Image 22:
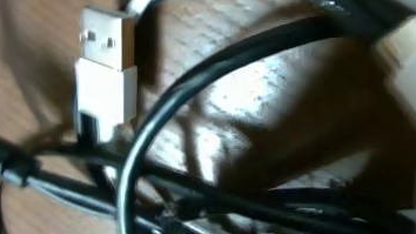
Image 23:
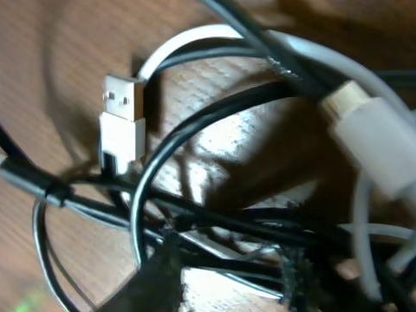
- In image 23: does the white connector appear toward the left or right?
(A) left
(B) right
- (A) left
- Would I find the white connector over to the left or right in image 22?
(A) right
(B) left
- (B) left
